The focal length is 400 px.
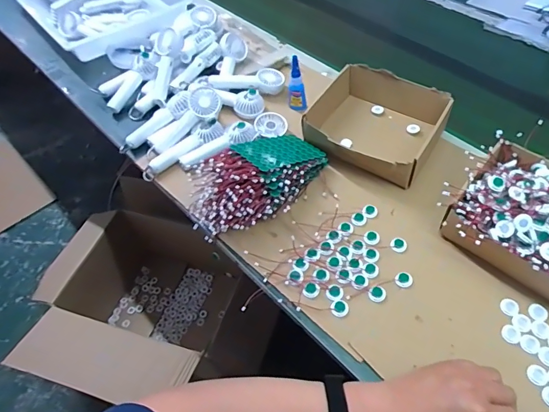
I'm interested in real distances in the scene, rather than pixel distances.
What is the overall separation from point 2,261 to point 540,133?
1.67m

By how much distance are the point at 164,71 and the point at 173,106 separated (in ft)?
0.31

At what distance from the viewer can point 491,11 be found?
0.97 meters

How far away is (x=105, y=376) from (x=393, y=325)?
75.3 centimetres

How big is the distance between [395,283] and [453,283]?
8.1cm

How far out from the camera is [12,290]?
1421 mm

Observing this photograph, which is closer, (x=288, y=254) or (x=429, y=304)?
(x=429, y=304)

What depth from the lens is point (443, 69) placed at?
1090 mm

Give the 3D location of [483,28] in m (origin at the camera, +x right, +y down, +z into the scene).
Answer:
(0.513, -0.434, 0.936)

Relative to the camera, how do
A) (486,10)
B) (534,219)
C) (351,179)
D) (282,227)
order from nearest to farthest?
(534,219), (282,227), (351,179), (486,10)

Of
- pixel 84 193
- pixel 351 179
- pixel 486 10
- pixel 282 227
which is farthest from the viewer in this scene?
pixel 84 193

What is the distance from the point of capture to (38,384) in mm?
1233

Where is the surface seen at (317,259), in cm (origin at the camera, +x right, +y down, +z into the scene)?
(6.3, 7.7, 58.5)

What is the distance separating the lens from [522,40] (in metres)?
0.89

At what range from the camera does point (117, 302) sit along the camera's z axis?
1.35m

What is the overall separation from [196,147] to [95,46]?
1.340ft

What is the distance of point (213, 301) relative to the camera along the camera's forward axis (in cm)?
133.6

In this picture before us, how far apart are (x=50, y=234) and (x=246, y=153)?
123.4cm

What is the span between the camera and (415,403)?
16.73 inches

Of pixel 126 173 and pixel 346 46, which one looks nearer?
pixel 346 46

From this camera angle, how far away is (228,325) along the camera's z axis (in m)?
1.03

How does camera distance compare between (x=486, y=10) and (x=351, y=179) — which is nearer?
(x=351, y=179)

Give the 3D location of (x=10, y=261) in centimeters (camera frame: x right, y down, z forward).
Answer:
(-92.2, 19.3, 150.4)
